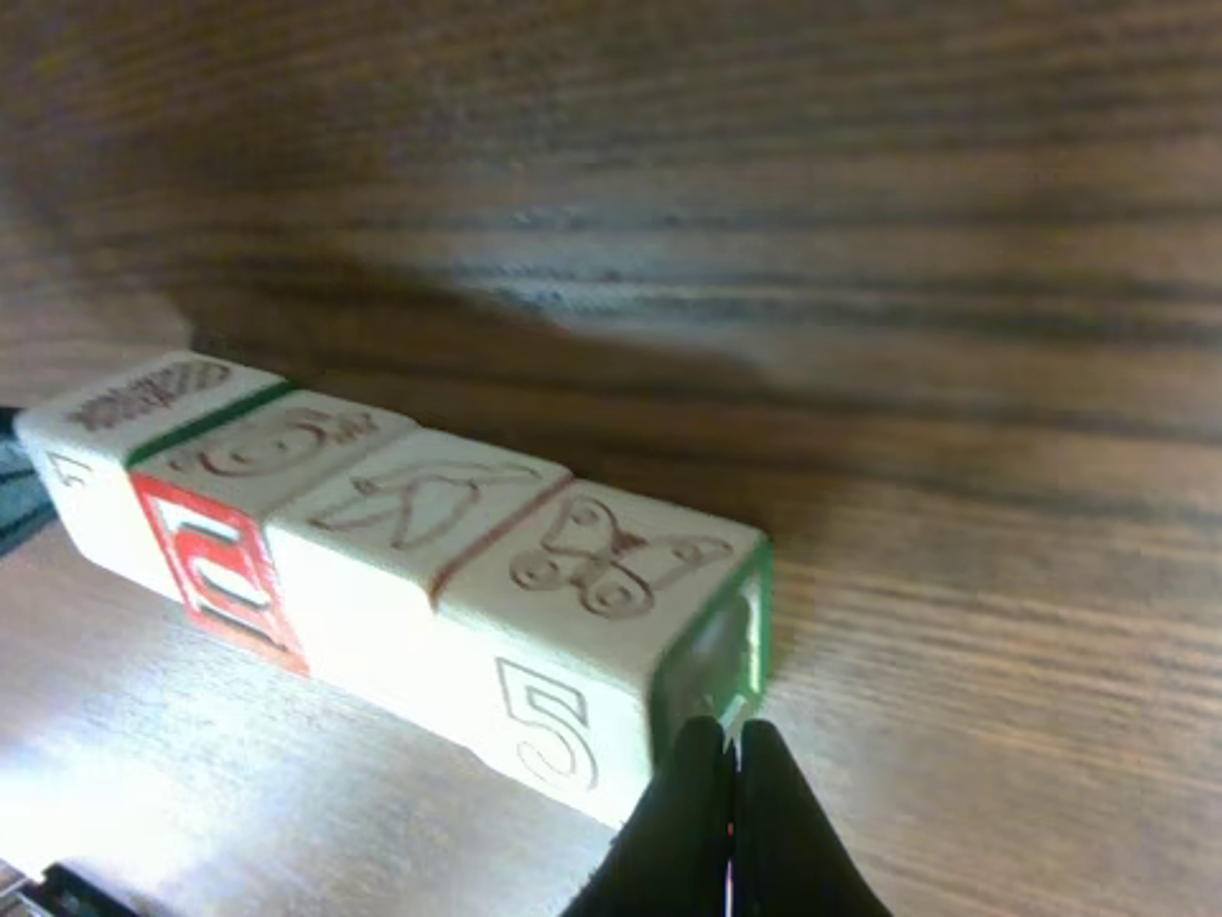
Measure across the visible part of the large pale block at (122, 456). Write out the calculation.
Real size ≈ 3.7 cm
Edge pixels: (74, 542), (182, 351)
Apparent size = √((182 - 74)² + (542 - 351)²) = 219 px
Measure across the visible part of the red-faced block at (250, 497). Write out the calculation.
Real size ≈ 3.9 cm
Edge pixels: (196, 622), (296, 394)
Apparent size = √((296 - 196)² + (622 - 394)²) = 249 px
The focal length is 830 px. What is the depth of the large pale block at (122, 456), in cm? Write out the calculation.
Depth = focal length × real size / apparent size = 830 × 3.7 / 219 = 14.0 cm
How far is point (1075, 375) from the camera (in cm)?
8.0
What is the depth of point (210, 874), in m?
0.324
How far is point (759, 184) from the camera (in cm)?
8.7
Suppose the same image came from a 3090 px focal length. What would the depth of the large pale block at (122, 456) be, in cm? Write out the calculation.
Depth = focal length × real size / apparent size = 3090 × 3.7 / 219 = 52.2 cm
